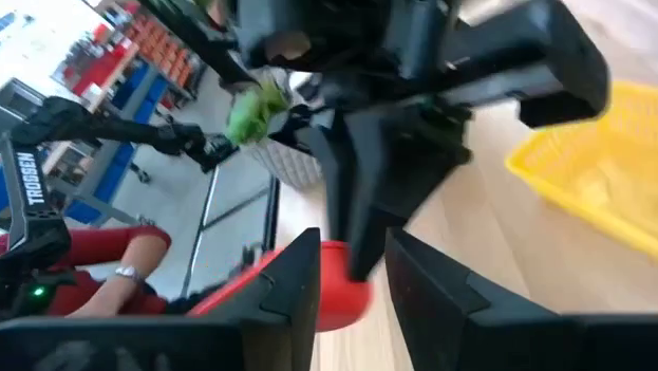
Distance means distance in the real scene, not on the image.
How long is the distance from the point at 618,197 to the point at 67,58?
4145 millimetres

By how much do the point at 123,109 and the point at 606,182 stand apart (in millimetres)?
3686

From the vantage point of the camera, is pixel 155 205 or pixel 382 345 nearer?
pixel 382 345

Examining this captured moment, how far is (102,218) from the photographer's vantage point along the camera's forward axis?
282.6 cm

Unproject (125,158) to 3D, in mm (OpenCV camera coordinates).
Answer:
(-1798, -242, 3002)

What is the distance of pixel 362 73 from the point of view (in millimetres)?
168

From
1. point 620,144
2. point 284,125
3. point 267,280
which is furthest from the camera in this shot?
point 620,144

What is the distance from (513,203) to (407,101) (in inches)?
10.08

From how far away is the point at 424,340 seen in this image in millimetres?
79

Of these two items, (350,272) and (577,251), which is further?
(577,251)

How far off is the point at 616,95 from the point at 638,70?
0.086 meters

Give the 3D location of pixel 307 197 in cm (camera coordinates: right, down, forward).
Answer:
(-3.6, 2.0, 58.3)

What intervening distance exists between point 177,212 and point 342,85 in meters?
3.004

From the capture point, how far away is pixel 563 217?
12.50 inches

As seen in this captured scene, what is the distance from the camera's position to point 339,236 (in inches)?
6.74

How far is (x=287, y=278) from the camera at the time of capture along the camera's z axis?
0.236 feet

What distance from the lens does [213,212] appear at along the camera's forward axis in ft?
8.268

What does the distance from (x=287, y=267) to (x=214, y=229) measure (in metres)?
2.441

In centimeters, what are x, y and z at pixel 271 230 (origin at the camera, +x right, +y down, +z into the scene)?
(-9.8, 7.8, 59.3)

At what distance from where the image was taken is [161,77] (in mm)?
3623

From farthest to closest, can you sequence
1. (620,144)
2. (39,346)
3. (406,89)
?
1. (620,144)
2. (406,89)
3. (39,346)

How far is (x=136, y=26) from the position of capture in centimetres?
355.2

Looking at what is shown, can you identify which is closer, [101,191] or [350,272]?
[350,272]
